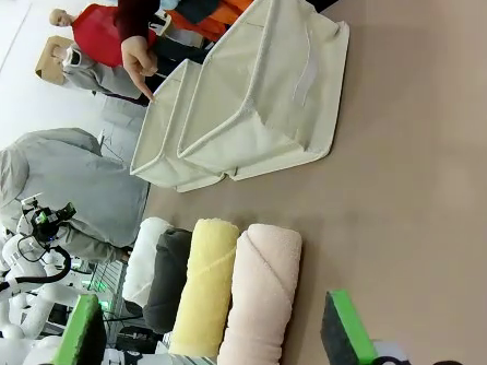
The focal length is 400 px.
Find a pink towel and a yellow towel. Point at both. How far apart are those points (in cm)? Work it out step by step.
Pink towel: at (268, 256), depth ≈ 45.8 cm
Yellow towel: at (200, 324), depth ≈ 57.8 cm
Offset across the image ≈ 14.9 cm
Depth offset = 57.8 - 45.8 = 12.0 cm
Total distance = √(offset across the image² + depth offset²) = √(14.9² + 12.0²) = 19.1 cm
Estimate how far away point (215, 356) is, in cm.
59.5
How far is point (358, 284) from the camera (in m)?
0.39
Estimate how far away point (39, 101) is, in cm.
451.1
